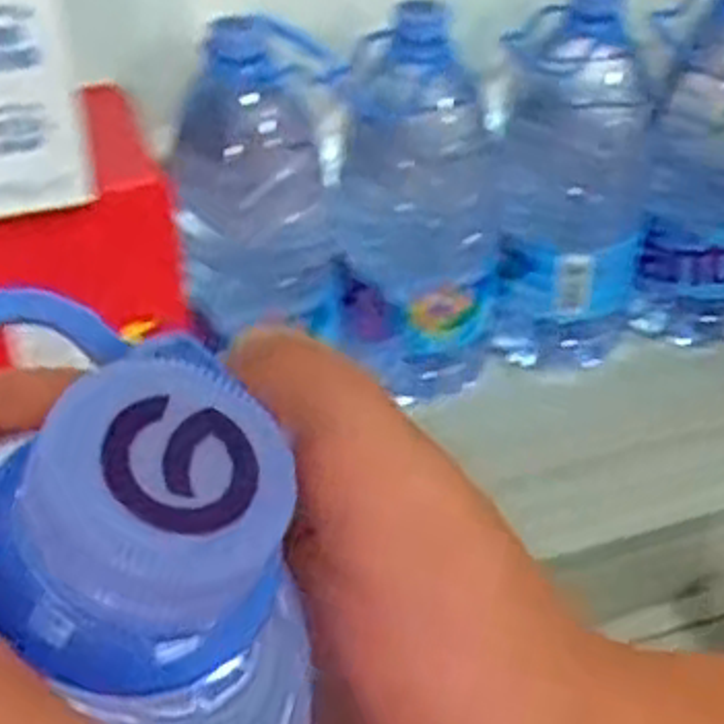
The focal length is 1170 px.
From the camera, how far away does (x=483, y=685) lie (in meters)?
0.175

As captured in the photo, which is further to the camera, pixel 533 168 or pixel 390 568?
pixel 533 168

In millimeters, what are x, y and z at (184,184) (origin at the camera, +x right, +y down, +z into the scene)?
(-99, -100, 661)

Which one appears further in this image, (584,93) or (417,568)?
(584,93)

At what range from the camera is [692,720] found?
0.624 ft

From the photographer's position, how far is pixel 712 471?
693 mm

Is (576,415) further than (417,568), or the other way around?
(576,415)

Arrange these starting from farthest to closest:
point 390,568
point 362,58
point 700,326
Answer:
point 700,326, point 362,58, point 390,568

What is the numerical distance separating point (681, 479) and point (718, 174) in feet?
0.648

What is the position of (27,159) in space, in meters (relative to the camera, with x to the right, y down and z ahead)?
(-0.148, -0.089, 0.524)

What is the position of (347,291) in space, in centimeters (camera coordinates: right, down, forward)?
(-0.8, -4.1, 69.1)

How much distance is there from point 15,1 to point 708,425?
18.32 inches

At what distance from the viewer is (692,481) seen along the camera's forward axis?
0.686 meters

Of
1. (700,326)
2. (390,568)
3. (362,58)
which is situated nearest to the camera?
(390,568)

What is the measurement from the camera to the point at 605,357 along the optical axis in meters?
0.757

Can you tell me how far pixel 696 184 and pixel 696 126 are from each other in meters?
0.036

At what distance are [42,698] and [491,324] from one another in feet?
2.074

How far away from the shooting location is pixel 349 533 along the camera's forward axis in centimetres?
17.6

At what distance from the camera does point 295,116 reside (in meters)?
0.640

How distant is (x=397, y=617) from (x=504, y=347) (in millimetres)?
595

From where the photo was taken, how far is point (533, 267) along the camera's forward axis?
71.4 centimetres

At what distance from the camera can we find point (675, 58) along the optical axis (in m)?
0.719

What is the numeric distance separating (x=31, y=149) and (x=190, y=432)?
1.350 ft
